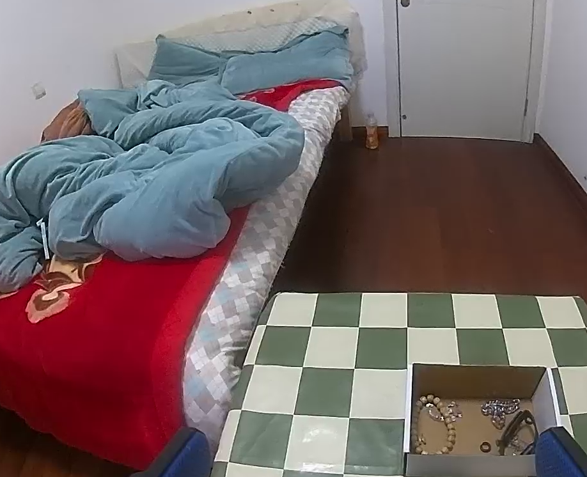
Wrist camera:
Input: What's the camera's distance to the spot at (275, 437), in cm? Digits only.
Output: 46
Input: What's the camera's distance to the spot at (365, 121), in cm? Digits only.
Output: 238
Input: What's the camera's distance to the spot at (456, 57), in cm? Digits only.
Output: 201
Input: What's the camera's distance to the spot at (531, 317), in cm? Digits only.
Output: 54
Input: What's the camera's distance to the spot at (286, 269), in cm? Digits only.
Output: 147
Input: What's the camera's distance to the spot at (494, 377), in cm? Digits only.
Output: 42
